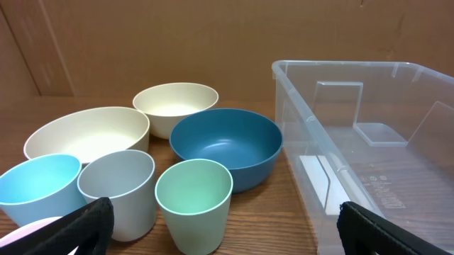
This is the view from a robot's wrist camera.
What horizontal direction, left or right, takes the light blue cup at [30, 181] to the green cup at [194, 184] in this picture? right
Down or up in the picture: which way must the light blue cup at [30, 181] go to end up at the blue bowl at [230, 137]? up
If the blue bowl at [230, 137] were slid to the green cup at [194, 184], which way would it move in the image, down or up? down
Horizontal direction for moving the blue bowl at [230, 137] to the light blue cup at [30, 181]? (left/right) left
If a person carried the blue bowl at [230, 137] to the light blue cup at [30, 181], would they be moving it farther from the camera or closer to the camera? closer
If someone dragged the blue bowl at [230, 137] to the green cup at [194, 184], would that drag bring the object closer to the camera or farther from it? closer
